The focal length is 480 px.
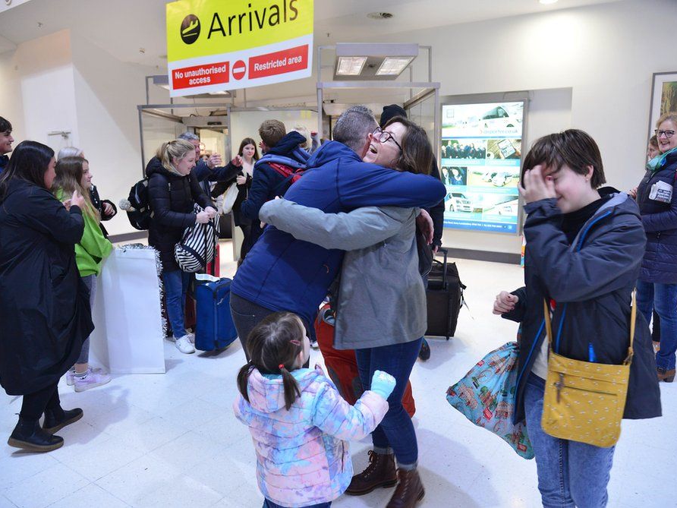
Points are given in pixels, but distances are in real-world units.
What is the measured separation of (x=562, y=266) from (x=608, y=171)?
564 cm

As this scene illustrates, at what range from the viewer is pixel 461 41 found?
259 inches

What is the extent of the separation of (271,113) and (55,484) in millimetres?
5501

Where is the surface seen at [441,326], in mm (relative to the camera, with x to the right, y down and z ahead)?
(837, 592, 3887)

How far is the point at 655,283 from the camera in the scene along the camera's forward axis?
311 cm

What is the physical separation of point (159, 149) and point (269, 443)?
2793 millimetres

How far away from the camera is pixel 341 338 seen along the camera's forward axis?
5.38ft

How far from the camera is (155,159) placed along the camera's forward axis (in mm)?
3575

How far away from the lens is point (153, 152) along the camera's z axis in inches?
324

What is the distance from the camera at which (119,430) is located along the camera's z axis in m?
2.67

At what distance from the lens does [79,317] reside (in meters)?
2.53

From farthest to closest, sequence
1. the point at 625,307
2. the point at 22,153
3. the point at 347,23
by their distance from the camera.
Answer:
the point at 347,23 > the point at 22,153 > the point at 625,307

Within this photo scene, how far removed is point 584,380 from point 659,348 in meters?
2.52

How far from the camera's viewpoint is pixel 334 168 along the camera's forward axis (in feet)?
5.01

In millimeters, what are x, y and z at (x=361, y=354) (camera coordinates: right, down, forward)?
(88, 382, 1815)

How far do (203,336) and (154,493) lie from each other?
1.55 meters

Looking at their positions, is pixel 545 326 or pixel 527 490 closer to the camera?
pixel 545 326

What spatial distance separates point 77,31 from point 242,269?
323 inches

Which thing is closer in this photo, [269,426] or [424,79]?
[269,426]

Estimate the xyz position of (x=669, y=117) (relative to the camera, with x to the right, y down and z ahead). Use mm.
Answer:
(2032, -838, 2912)

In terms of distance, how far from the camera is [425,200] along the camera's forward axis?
151 cm

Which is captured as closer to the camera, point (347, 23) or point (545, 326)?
point (545, 326)

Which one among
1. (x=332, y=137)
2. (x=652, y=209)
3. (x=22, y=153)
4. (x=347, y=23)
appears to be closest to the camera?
(x=332, y=137)
